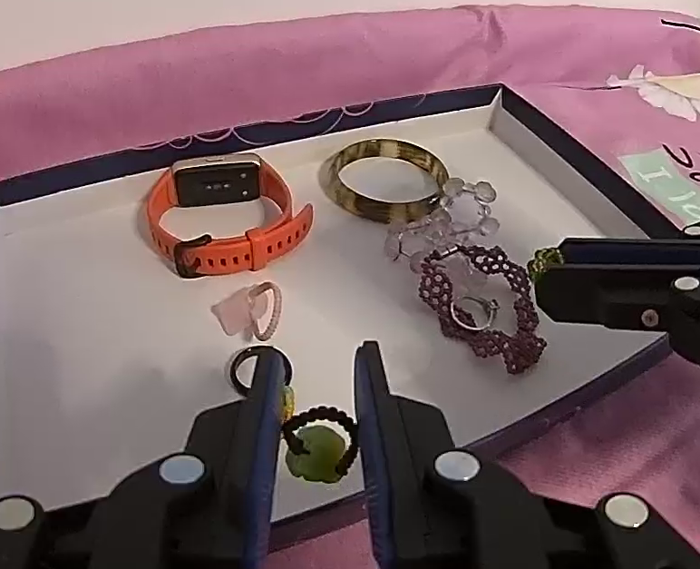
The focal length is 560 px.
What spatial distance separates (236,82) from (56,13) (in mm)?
123

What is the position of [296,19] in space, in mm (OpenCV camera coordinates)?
(-35, -175, 339)

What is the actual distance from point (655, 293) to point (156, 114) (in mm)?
293

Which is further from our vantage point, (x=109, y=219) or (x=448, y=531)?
(x=109, y=219)

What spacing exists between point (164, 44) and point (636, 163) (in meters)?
0.308

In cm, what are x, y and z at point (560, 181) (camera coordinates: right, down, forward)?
(11.9, -5.5, 29.4)

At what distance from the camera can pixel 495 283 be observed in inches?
9.50

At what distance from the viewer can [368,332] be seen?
219mm

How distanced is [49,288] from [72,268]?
0.015 meters

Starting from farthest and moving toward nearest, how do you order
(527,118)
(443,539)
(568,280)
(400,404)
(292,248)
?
(527,118) → (292,248) → (568,280) → (400,404) → (443,539)

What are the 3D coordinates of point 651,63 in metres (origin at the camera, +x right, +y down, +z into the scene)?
(0.320, -0.219, 0.487)

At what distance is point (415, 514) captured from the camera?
3.08 inches

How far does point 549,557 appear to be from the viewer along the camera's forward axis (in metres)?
0.071

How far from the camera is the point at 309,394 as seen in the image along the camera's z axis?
0.198 meters

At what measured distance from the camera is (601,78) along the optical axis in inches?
18.17

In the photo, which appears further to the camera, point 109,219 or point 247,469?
point 109,219

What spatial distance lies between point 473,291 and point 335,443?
0.403 feet

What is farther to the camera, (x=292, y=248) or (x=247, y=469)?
(x=292, y=248)

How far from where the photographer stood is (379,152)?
30.2cm

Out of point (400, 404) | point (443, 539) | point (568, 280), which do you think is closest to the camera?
point (443, 539)

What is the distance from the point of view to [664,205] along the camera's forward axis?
294mm

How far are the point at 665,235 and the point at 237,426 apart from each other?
22.9cm

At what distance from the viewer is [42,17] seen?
266 mm
